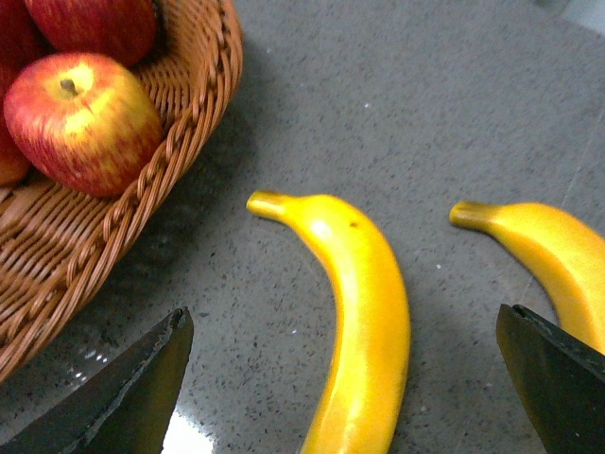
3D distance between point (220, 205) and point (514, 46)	0.29 m
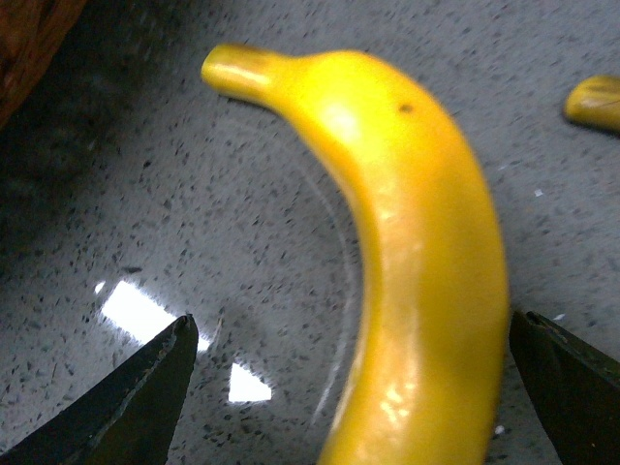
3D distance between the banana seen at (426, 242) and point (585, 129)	0.10 m
